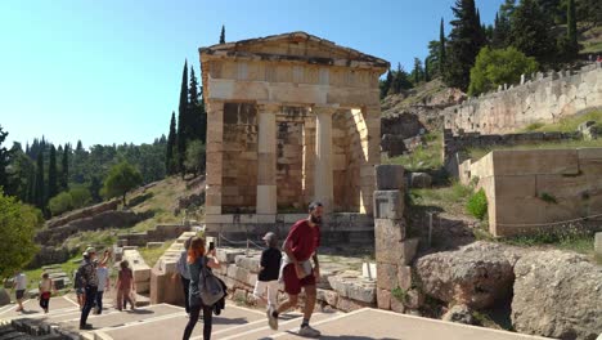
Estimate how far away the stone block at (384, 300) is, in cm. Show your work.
Edges: (384, 289), (384, 309)
Physical span ≈ 32.7 cm
Span in pixels = 309 - 289 = 20 px
Focal length ≈ 450 px
Distance from the camera = focal length * physical span / span in pixels = 450 * 32.7 / 20 = 735.8 cm
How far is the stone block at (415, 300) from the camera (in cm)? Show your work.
Edges: (414, 288), (414, 308)
Physical span ≈ 30.5 cm
Span in pixels = 308 - 288 = 20 px
Distance from the camera = focal length * physical span / span in pixels = 450 * 30.5 / 20 = 686.2 cm
